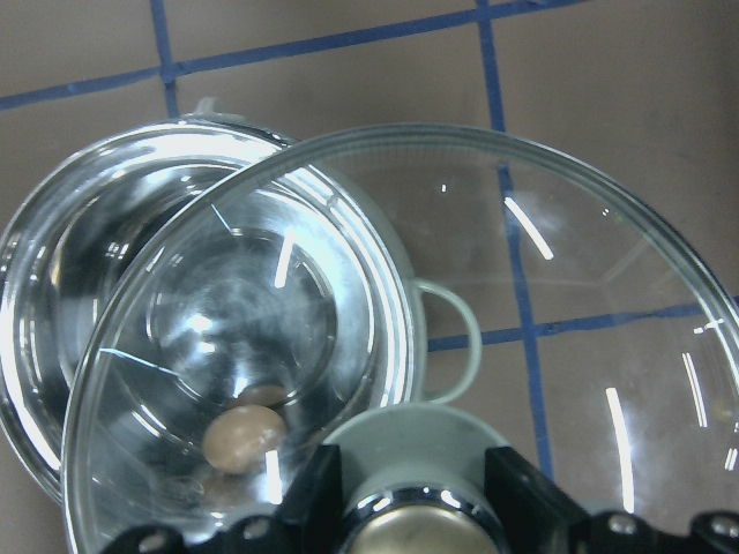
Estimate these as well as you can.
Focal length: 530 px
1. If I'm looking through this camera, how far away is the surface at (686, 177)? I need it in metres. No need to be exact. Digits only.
0.39
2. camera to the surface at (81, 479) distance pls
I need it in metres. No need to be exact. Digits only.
0.20
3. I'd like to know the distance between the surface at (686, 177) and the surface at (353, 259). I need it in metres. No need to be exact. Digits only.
0.27
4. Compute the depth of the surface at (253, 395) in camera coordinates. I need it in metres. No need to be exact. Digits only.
0.34
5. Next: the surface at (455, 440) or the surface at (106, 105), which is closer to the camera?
surface at (455, 440)
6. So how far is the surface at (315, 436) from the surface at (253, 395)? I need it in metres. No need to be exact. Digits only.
0.05
